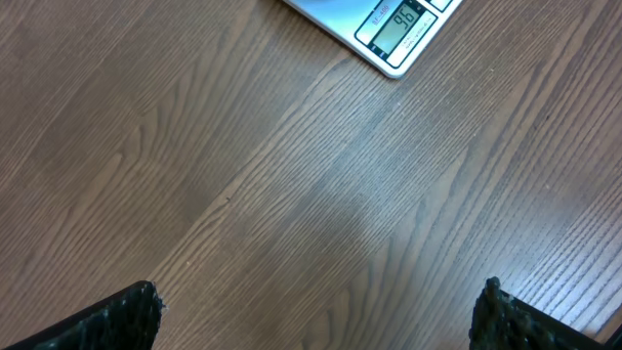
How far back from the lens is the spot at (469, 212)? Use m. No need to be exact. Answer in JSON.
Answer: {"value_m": 0.32}
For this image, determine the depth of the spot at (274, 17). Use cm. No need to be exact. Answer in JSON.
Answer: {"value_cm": 37}
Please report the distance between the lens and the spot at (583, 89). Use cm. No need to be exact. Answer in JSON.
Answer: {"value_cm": 31}
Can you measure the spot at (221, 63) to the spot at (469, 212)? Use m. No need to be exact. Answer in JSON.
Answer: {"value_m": 0.30}
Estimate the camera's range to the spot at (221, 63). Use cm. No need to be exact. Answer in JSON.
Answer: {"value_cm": 37}
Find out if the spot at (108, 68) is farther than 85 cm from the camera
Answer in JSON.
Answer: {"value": false}
